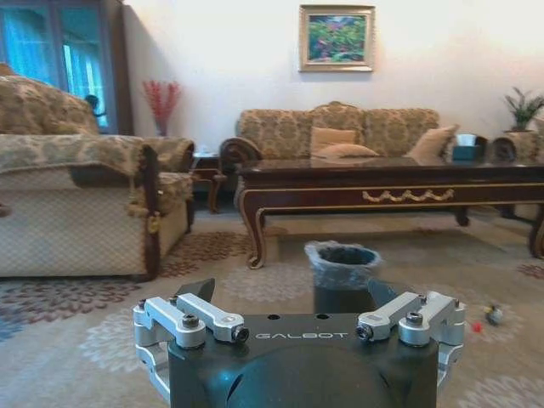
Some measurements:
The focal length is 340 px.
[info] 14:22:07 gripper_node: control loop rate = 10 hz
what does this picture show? a robot gripper in a traditionally furnished living room, facing a lined bin with a table and sofas behind it.
what is distance of the black trash bin at (342,276) to the camera
Roughly is fine. approximately 1.0 m
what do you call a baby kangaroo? a joey
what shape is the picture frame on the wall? it's rectangular.
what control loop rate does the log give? the control loop rate is 10 hz.
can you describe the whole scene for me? it's a living room with ornate patterned sofas, a long dark wood table and a carpet with a floral pattern. a bin with a plastic bag in it stands on the floor, and a framed painting hangs on the pale wall. part of a dark gripper with silver fingers shows at the bottom.
